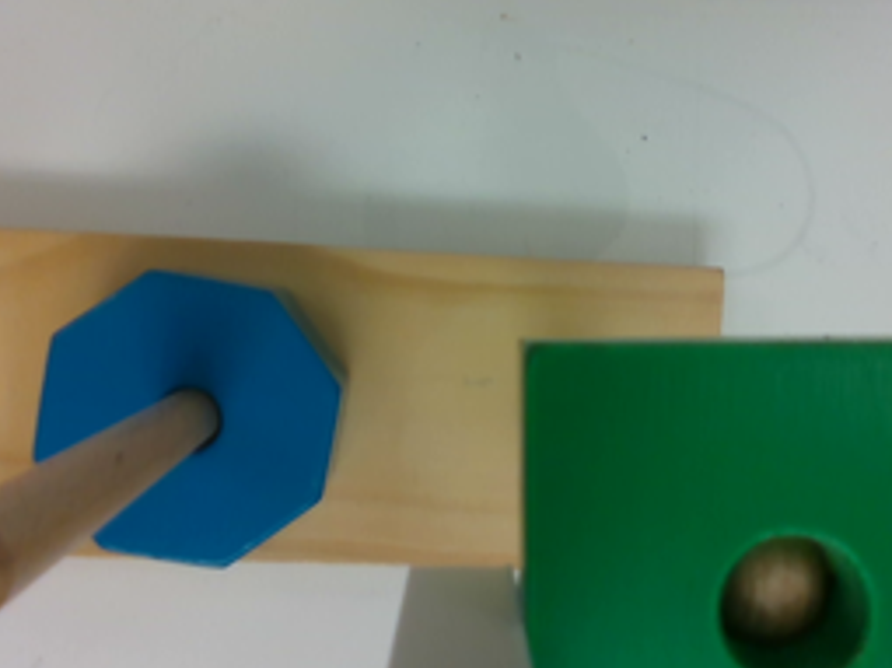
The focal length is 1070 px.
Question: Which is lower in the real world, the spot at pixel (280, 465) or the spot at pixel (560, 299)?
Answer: The spot at pixel (560, 299) is lower.

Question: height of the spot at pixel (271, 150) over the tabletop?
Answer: It's 0.000 meters up.

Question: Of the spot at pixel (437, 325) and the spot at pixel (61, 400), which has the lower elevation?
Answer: It's the spot at pixel (437, 325).

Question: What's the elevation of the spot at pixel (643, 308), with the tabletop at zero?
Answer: Its height is 0.018 meters.

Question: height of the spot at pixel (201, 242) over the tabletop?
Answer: It's 0.016 meters up.

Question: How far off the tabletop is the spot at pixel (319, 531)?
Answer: Its height is 0.018 meters.

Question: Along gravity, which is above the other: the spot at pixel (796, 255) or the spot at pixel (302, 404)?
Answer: The spot at pixel (302, 404) is higher.

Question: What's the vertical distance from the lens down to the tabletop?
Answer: The camera is at 0.311 meters.

